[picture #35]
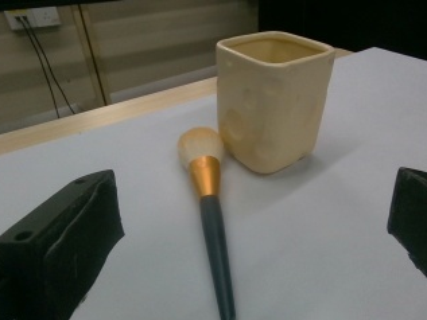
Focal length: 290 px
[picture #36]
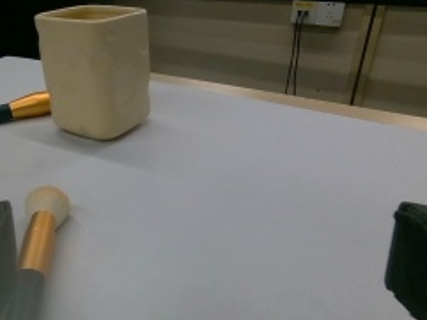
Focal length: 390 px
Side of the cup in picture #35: right.
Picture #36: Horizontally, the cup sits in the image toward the left.
